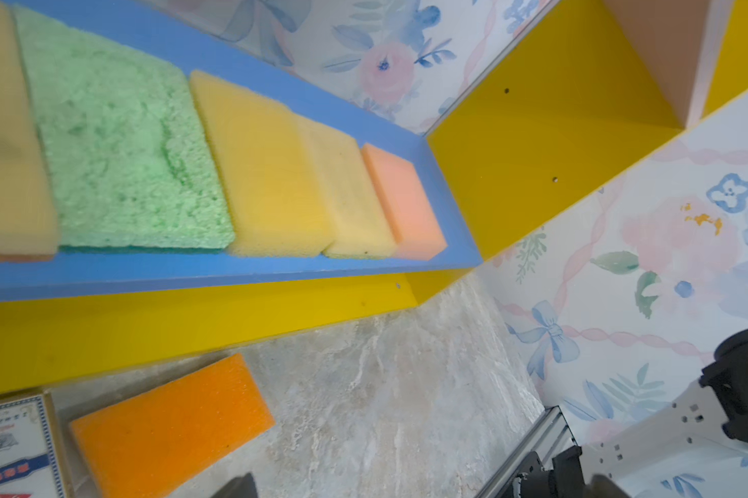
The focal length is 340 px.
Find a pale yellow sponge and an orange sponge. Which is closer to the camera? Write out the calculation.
Pale yellow sponge: pixel (270, 179), depth ≈ 21.8 cm
Orange sponge: pixel (158, 437), depth ≈ 24.6 cm
Comparison: 21.8 < 24.6
Closer: pale yellow sponge
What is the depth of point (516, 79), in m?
0.431
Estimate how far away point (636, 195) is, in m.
0.681
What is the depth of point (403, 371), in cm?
48.1
